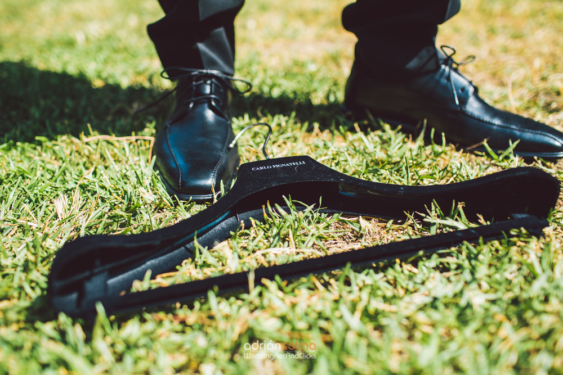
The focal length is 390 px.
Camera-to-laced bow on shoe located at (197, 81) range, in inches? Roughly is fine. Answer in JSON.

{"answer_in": 19}

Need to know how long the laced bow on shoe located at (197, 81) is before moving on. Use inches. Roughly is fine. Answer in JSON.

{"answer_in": 6}

